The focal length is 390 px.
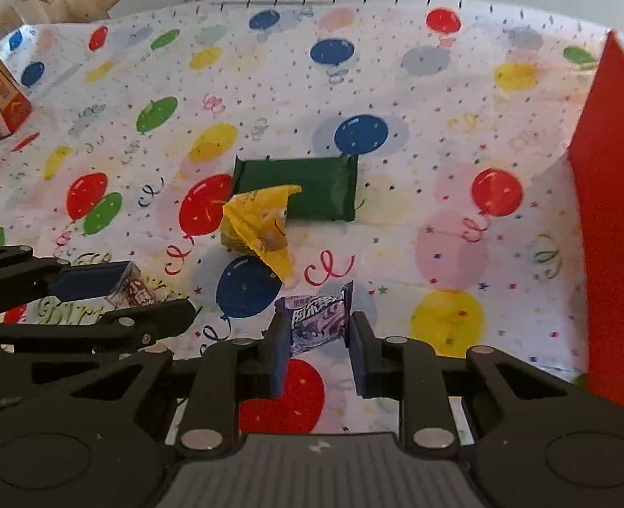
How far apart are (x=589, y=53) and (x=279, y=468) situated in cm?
44.6

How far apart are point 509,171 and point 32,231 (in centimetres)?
38.4

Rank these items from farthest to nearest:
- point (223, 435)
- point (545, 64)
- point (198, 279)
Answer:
point (545, 64)
point (198, 279)
point (223, 435)

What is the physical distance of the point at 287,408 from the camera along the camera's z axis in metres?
0.19

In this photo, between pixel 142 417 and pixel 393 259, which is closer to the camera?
pixel 142 417

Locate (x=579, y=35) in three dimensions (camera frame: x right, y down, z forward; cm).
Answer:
(29.7, -23.7, 31.2)

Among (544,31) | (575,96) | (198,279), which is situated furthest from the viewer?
(544,31)

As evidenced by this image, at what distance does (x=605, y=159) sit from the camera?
172 millimetres

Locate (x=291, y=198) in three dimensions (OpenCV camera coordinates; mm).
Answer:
(-13, -34, 244)

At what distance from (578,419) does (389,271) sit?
16.4 cm

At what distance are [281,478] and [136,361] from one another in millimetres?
48

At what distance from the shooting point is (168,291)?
0.768 feet

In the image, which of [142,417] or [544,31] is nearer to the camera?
[142,417]

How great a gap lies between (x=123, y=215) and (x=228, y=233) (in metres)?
0.12

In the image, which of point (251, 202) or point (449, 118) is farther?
point (449, 118)

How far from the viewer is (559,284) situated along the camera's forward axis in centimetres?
19.2

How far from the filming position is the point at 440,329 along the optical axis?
0.20 meters

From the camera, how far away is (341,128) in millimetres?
283

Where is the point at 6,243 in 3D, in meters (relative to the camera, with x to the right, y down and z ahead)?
(-0.283, -0.005, 0.285)

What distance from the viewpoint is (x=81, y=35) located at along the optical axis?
47.1cm

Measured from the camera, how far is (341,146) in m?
0.27

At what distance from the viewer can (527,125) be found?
0.26 metres

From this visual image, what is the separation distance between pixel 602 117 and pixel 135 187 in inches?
13.01
